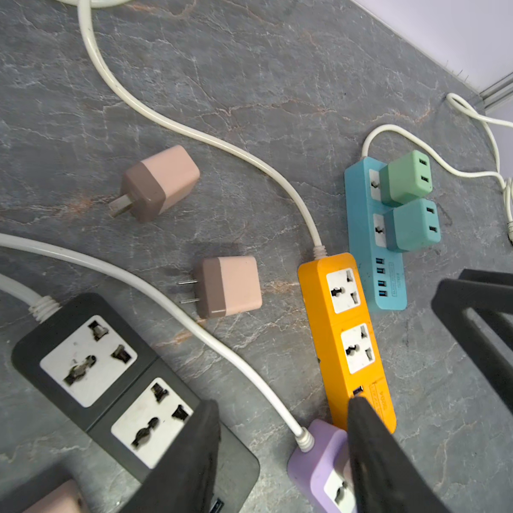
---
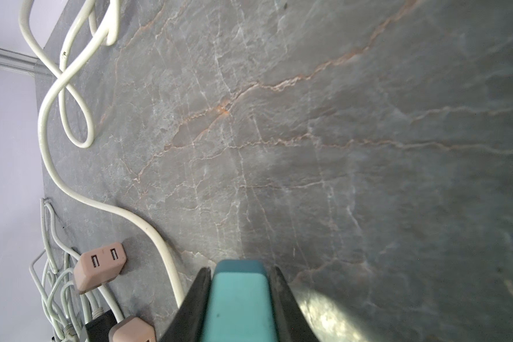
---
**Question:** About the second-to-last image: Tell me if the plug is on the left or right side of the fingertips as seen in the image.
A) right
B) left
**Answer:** B

